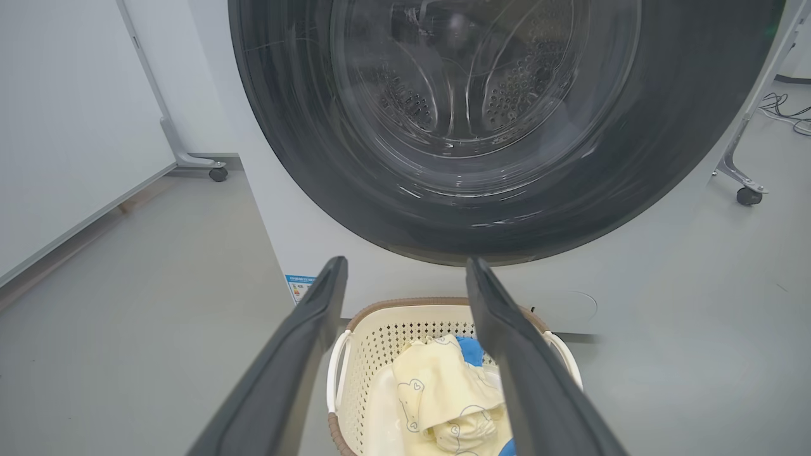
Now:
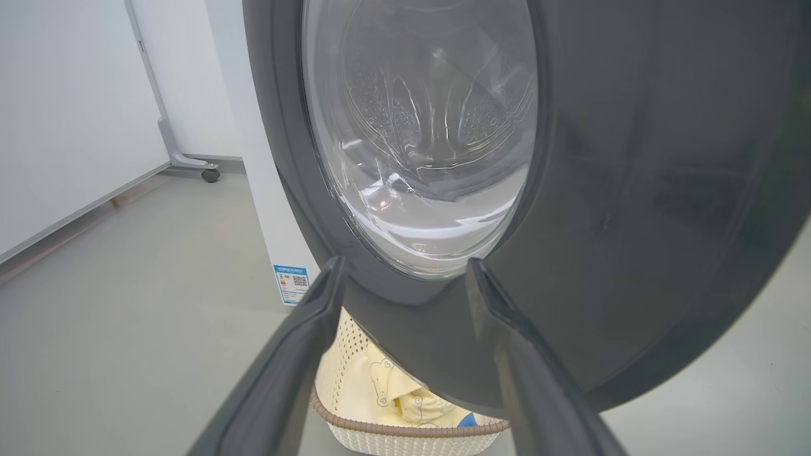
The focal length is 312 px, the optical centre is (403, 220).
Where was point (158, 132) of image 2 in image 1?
[161, 132]
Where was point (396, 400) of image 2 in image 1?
[430, 429]
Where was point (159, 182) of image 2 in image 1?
[168, 184]
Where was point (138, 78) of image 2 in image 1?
[136, 77]
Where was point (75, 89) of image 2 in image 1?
[70, 93]
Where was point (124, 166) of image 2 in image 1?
[129, 171]
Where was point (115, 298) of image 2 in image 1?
[124, 312]
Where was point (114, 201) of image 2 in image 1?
[122, 207]
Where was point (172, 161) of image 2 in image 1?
[178, 161]
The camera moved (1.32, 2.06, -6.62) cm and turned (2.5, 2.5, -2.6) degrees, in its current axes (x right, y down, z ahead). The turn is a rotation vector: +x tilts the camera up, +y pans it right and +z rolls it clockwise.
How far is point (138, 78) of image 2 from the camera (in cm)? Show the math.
In image 1: (136, 77)
Lens distortion: too large to triangulate
Depth by eye ≈ 99.7 cm
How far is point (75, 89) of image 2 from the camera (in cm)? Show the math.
In image 1: (70, 93)
Lens distortion: too large to triangulate
Depth by eye ≈ 81.1 cm
